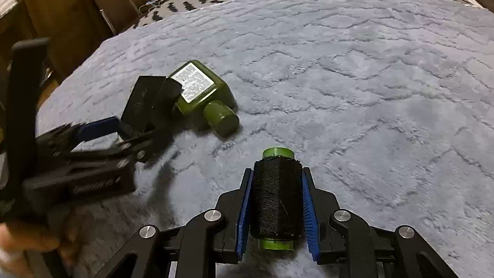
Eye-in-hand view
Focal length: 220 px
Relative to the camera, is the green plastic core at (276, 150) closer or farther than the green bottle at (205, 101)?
closer
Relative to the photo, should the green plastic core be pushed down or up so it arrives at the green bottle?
up
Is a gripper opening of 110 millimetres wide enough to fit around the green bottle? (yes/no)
yes
